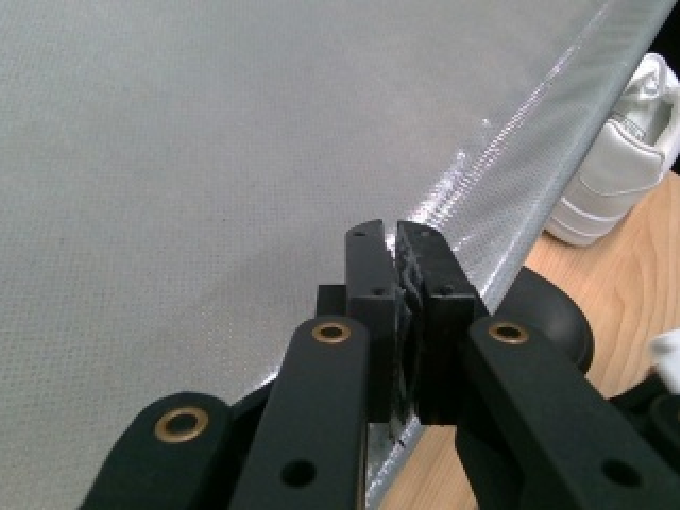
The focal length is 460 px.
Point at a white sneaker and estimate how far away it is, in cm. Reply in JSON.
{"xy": [636, 147], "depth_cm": 32.2}
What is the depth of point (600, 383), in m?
0.337
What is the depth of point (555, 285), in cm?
36.5
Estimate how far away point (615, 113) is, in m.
0.408
